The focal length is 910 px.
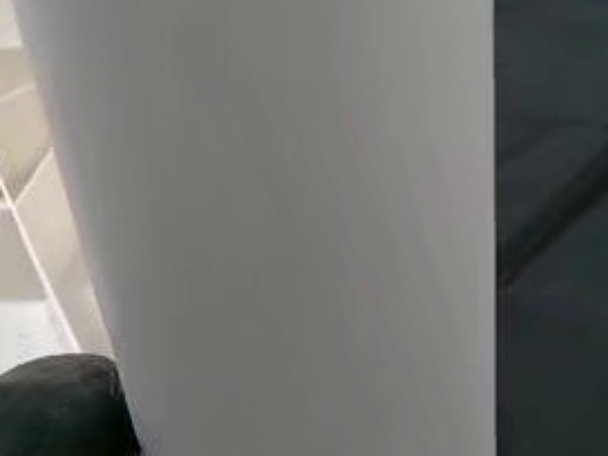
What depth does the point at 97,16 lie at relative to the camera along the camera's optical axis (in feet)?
0.215

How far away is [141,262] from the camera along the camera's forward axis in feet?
0.239

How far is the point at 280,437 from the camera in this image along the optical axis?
7.5 centimetres

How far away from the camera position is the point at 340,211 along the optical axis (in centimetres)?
6.8

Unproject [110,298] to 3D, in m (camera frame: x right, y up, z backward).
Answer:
(-0.017, -0.006, -0.079)

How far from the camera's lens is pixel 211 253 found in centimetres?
7.0

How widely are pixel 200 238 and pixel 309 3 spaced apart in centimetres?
1.9

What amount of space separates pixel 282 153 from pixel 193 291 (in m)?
0.014

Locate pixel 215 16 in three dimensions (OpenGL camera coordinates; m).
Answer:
(-0.006, 0.014, -0.063)

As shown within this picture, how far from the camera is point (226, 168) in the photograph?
6.7 centimetres

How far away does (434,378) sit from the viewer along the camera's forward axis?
78 millimetres

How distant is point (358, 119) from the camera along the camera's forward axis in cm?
6.6
